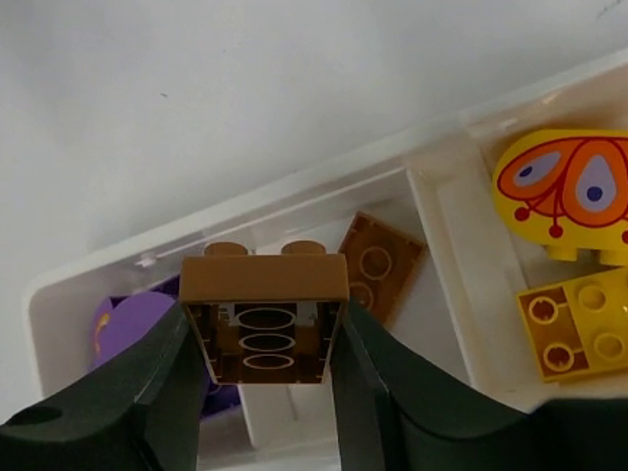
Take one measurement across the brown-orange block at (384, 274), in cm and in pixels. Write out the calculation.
Actual span: about 3.0 cm
Edge pixels: (342, 253), (409, 287)
Span in pixels = sqrt((409 - 342)^2 + (287 - 253)^2) = 75 px
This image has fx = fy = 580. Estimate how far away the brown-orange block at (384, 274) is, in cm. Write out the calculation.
Depth = focal length * actual span / span in pixels = 580 * 3.0 / 75 = 23.2 cm
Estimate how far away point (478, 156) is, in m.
0.20
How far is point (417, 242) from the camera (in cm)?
22.2
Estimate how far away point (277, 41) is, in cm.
27.4
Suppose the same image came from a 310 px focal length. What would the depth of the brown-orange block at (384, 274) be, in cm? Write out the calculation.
Depth = focal length * actual span / span in pixels = 310 * 3.0 / 75 = 12.4 cm
